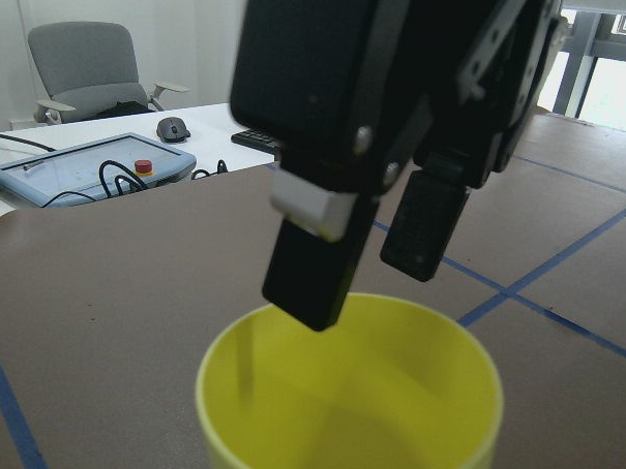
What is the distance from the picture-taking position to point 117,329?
383 mm

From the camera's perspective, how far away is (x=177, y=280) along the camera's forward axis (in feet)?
1.47

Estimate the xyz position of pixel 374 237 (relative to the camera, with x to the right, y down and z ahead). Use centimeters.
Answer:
(7.0, 0.3, 55.2)

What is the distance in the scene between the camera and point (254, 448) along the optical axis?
14.0 cm

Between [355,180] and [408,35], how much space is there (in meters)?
0.03

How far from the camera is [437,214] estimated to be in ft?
0.58

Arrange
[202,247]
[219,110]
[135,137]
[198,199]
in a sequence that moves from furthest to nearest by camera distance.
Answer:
[219,110] > [135,137] > [198,199] > [202,247]

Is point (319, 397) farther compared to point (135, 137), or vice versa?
point (135, 137)

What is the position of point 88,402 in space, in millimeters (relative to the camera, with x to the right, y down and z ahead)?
(-150, 112, 318)

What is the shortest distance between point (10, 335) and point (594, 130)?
3.613ft

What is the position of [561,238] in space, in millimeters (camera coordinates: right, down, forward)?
(301, 4, 584)

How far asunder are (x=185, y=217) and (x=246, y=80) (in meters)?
0.48

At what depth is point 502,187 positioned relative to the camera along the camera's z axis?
2.333ft

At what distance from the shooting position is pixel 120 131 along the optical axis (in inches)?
44.20

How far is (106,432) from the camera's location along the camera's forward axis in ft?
0.98

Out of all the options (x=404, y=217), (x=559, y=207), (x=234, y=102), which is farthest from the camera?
(x=559, y=207)

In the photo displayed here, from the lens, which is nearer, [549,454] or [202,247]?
[549,454]

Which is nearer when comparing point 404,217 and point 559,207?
point 404,217

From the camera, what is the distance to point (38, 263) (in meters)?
0.45

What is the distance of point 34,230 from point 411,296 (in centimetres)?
39.4

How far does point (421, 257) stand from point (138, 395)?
239mm

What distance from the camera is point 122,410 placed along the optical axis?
0.32 m

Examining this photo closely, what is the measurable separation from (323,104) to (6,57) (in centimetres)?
253.5
